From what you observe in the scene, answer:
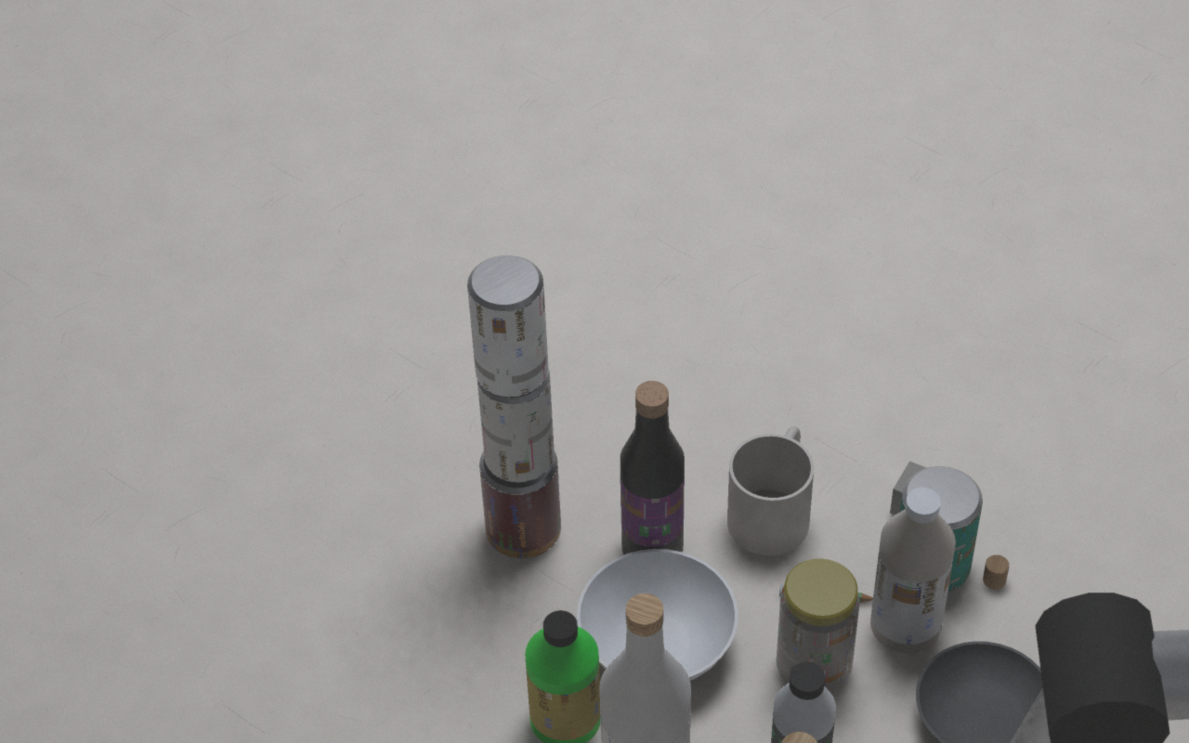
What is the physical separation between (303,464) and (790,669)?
54.5 centimetres

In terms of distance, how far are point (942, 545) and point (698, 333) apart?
1.512 ft

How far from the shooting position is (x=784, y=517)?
7.138 ft

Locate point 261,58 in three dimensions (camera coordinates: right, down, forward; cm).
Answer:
(-39.3, -36.8, 270.4)

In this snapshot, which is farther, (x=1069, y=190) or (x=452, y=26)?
(x=452, y=26)

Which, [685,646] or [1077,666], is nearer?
[1077,666]

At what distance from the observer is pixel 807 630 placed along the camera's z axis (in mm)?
2036

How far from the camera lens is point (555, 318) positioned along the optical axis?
2.43 meters

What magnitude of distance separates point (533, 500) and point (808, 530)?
11.08 inches

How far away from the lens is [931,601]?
2.08m

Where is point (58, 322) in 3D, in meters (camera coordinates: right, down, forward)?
(-0.570, -0.052, 2.438)

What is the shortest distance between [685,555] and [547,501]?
140 mm

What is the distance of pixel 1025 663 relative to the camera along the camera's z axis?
210.2 cm

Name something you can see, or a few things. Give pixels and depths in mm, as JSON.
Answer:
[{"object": "bowl", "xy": [977, 692], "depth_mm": 2109}]

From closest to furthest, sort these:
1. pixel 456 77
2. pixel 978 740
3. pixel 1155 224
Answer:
pixel 978 740, pixel 1155 224, pixel 456 77

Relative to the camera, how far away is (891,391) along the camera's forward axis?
2.35 m

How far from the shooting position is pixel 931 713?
6.839ft

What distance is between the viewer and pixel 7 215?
254.4 cm
